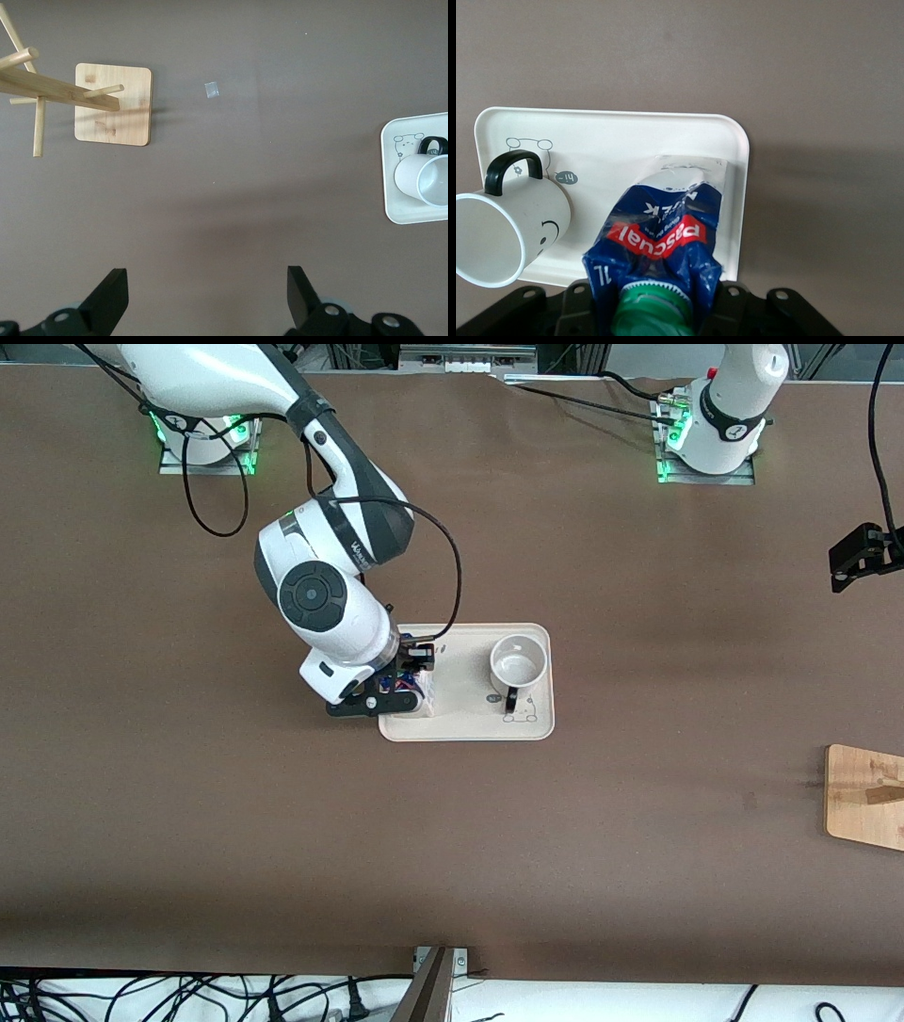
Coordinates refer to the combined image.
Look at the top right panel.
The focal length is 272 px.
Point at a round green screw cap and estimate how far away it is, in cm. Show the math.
Pixel: (653, 312)
Edges: (616, 310), (691, 310)
Size in the image = 691 - 616 = 75 px
Actual size ≈ 2.8 cm
Depth = focal length × actual size / size in the image = 272 × 2.8 / 75 = 10.2 cm
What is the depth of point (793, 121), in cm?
25.9
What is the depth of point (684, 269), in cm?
10.5
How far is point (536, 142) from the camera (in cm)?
30.5
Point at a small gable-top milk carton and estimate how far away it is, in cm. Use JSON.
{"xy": [663, 231], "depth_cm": 12.2}
